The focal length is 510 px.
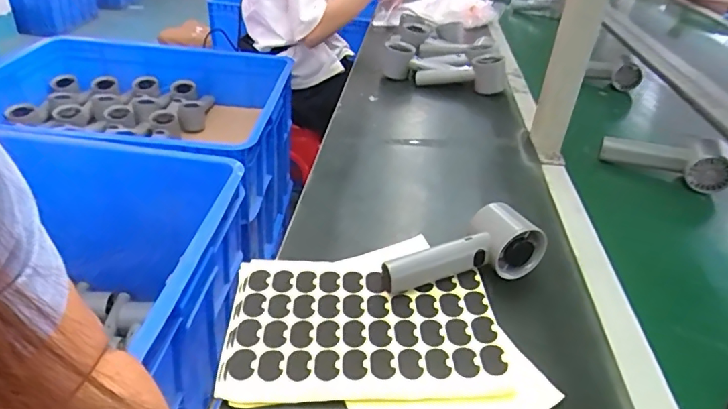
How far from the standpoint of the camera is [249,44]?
55.17 inches

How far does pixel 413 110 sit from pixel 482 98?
0.133 m

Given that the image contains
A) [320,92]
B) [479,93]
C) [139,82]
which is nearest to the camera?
[479,93]

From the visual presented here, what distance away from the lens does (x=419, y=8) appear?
143.0 centimetres

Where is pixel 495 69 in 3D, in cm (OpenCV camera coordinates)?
(23.6, -24.3, 91.7)

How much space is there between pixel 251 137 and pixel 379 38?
545 millimetres

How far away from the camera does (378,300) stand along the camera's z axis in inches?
18.42

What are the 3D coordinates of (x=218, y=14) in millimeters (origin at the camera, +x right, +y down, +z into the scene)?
(-471, -614, 1643)

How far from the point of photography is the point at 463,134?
794mm

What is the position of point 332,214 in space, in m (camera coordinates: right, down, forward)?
(-0.036, 0.012, 0.590)

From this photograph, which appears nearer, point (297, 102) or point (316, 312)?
point (316, 312)

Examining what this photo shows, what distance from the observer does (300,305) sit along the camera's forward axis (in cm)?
45.9

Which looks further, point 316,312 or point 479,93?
point 479,93

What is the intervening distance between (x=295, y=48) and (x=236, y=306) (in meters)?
0.996

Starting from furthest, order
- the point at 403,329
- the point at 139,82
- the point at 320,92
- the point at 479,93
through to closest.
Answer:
the point at 320,92 > the point at 139,82 > the point at 479,93 > the point at 403,329

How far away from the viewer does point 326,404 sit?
0.379 m

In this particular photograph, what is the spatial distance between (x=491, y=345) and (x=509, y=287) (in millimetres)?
104

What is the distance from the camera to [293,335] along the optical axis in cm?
42.9

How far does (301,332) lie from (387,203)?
23.1 centimetres

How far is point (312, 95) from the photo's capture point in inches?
52.47

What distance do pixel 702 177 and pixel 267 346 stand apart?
0.610 meters

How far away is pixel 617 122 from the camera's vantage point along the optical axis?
36.66 inches

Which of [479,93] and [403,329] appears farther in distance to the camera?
[479,93]
